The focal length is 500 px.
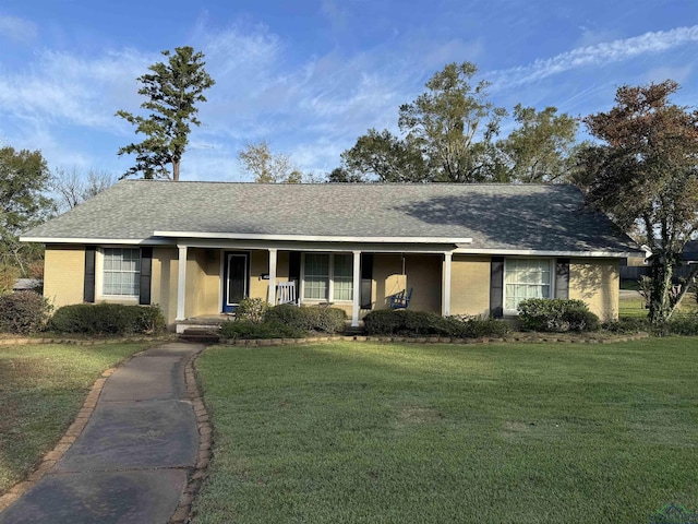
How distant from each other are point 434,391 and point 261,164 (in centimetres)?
3265

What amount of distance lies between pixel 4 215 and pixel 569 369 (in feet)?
109

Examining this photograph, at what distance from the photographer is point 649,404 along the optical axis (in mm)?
6117

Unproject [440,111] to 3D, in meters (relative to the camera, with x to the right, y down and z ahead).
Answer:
(5.81, -9.56, 32.03)

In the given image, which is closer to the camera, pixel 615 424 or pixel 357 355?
pixel 615 424

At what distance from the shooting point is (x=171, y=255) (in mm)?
14094

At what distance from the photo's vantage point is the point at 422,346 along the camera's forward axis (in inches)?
440

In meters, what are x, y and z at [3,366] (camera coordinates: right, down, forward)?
(-5.72, 1.73, 8.33)

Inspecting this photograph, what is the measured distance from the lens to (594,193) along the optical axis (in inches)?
522

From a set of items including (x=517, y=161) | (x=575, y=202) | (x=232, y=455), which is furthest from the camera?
(x=517, y=161)

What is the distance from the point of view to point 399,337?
11867mm

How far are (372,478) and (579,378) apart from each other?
5013 millimetres

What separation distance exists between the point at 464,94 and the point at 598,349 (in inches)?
982

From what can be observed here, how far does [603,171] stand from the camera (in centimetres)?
1291

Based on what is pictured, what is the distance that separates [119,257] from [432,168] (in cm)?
2289

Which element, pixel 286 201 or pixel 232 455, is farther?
pixel 286 201

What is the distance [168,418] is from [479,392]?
3943mm

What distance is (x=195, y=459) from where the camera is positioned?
463 cm

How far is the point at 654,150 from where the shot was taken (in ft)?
39.4

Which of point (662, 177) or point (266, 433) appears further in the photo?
point (662, 177)

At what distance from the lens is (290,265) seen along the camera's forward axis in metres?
15.0

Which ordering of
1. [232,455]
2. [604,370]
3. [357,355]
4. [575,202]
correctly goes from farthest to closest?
[575,202] → [357,355] → [604,370] → [232,455]

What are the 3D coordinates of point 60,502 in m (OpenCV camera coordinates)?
(-2.18, 1.82, 3.80)
